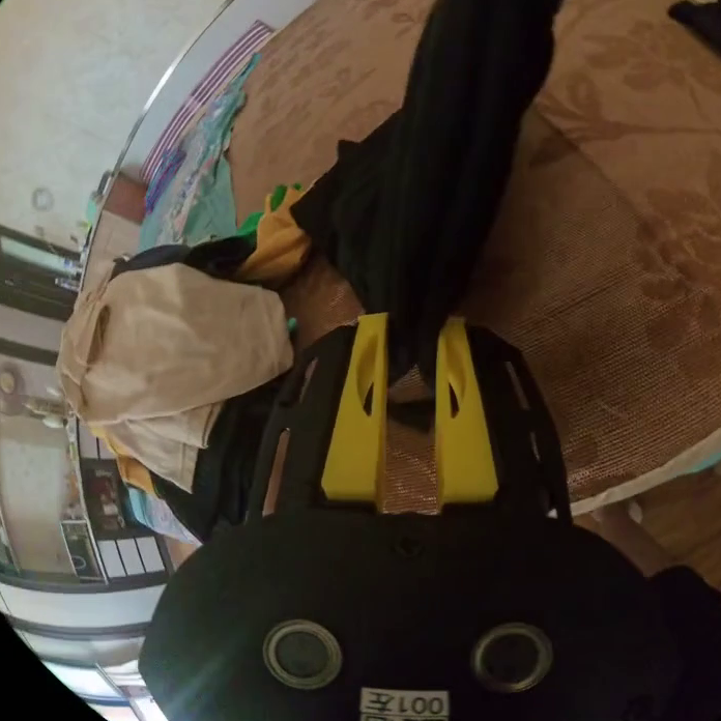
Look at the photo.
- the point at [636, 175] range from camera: 16 cm
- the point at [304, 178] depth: 48 cm
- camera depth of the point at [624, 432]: 17 cm
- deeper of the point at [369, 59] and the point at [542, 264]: the point at [369, 59]
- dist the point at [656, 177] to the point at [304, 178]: 54 cm
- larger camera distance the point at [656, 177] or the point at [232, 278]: the point at [232, 278]
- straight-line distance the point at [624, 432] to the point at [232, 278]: 47 cm
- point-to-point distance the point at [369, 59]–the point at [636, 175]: 63 cm
